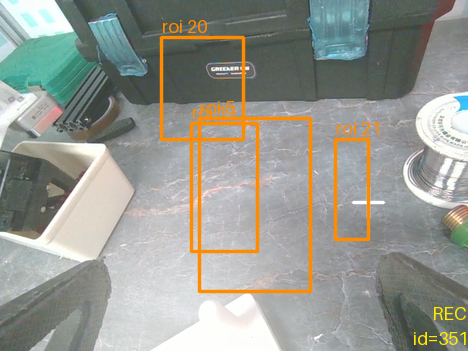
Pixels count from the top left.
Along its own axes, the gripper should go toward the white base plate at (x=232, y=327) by 0.0 inches left and 3.8 inches down.
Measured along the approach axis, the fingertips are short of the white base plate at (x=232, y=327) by 1.8 inches.
